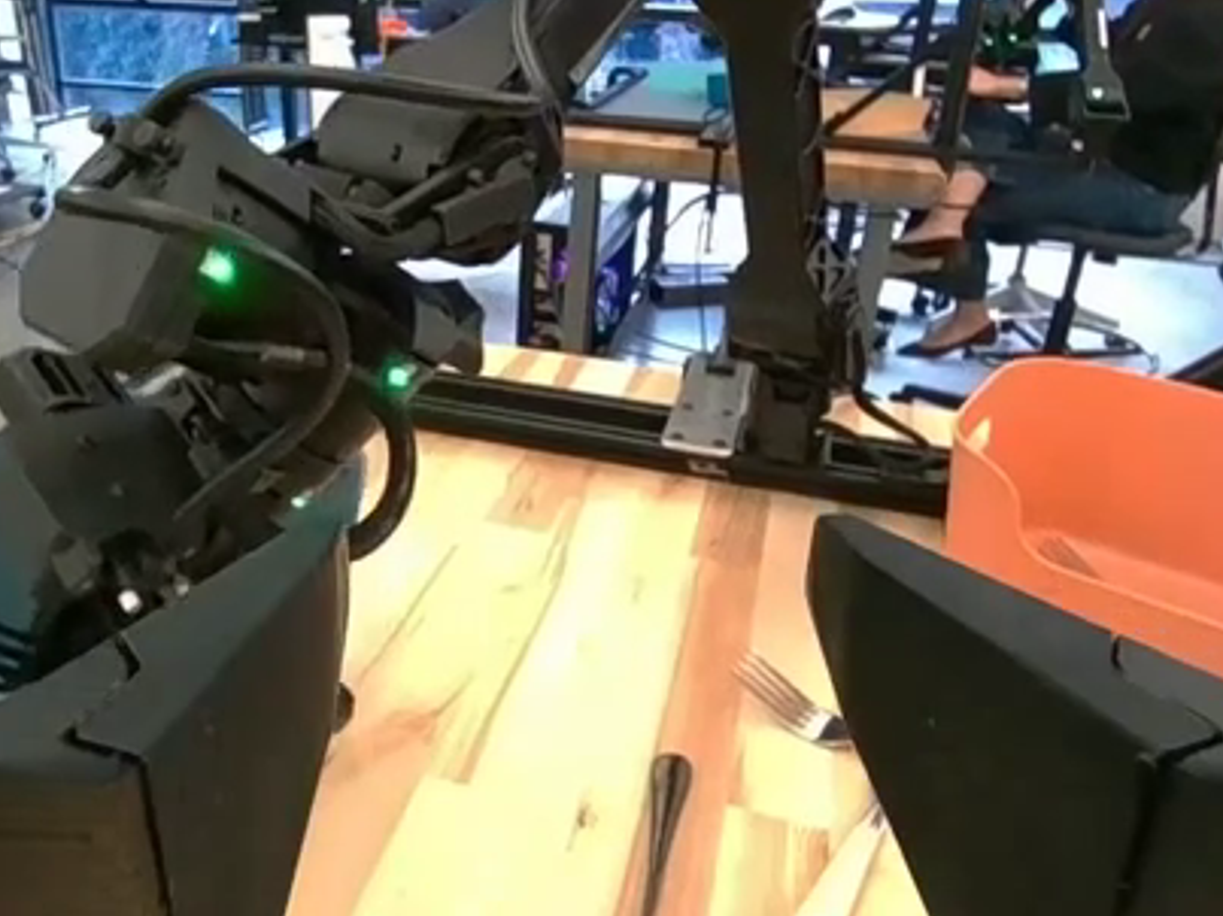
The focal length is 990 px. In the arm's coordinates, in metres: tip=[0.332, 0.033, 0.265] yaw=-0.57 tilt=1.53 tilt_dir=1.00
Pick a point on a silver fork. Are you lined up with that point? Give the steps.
Silver fork: pixel (799, 714)
Where the gripper would land if lowered straight down: below the image
Offset right in the image ≈ 0.150 m
Offset up in the image ≈ 0.284 m
Image right, in the arm's axes = (cos(yaw), sin(yaw)) = (cos(-0.57), sin(-0.57)) = (0.842, -0.540)
Image up, in the arm's axes = (-sin(yaw), cos(yaw)) = (0.540, 0.842)
Move = offset right × image right + offset up × image up = 0.150 × (0.842, -0.540) + 0.284 × (0.540, 0.842) = (0.280, 0.158) m
Goal = tip + move = (0.332, 0.033) + (0.280, 0.158) = (0.612, 0.191) m
Length of the move = √(0.280² + 0.158²) = 0.322 m
Lined up (within 0.02 m)? 0.322 ≥ 0.02, so no
